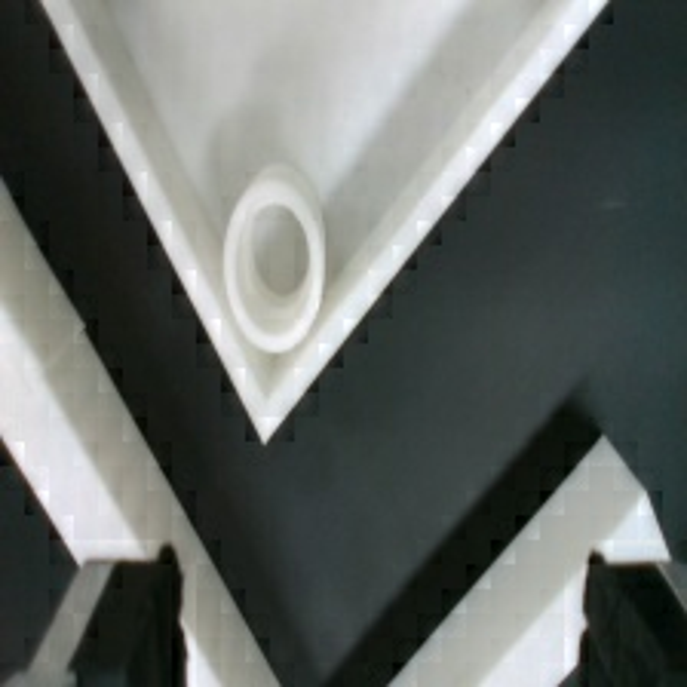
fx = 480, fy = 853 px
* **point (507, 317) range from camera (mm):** 191
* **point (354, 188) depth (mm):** 179
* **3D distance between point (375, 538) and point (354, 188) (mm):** 84
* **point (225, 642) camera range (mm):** 186
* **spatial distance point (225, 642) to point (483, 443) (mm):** 112
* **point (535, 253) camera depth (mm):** 187
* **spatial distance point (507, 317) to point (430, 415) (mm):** 37
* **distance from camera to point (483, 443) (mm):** 200
